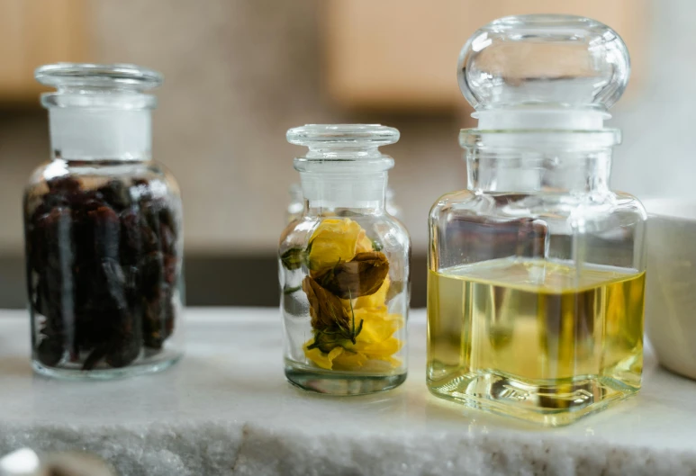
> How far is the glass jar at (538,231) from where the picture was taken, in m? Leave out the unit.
0.354
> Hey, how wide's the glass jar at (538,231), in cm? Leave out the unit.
7.5
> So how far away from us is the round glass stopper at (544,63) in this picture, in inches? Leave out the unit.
14.8
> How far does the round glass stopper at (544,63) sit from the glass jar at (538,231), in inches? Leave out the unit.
2.6
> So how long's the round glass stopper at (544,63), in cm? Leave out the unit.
6.1
